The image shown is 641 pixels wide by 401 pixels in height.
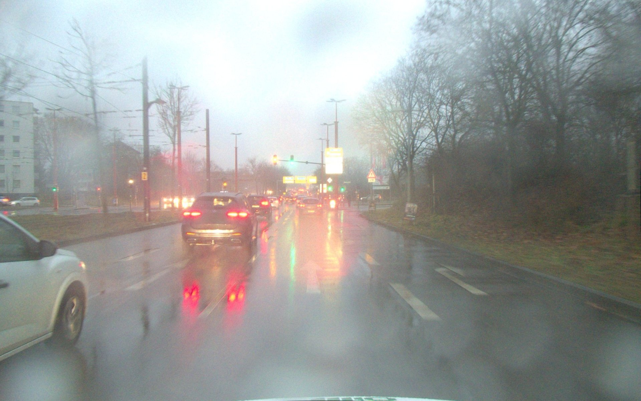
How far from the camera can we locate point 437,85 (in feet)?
72.0

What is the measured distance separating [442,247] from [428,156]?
714 inches

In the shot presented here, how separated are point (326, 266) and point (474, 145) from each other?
121 ft

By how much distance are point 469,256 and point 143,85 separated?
20.1 m

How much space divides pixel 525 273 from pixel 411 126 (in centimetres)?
3597

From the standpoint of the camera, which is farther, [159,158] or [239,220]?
[159,158]

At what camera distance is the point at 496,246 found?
15939mm

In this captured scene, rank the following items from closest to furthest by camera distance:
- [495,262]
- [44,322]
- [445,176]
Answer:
1. [44,322]
2. [495,262]
3. [445,176]

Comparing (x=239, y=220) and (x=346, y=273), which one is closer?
(x=239, y=220)

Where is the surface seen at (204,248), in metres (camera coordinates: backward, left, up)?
(-13.62, 3.06, -1.23)

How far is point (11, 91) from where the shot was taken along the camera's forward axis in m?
14.8

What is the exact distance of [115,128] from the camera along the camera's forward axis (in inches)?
1087

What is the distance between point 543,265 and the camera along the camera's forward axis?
37.9 feet

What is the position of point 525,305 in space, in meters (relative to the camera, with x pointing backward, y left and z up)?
(-8.17, -3.03, -1.56)

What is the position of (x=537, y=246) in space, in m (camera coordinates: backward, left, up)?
(-15.06, -5.91, -1.31)

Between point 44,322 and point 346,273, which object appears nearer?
point 44,322

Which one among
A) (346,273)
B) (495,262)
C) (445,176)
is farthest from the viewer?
(346,273)

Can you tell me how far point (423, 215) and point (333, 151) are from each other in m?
30.9

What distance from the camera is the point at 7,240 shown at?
425 centimetres

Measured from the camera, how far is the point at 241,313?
13.4 metres

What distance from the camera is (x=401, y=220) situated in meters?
33.1

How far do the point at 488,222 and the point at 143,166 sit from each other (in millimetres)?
17540

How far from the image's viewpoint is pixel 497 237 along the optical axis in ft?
63.9
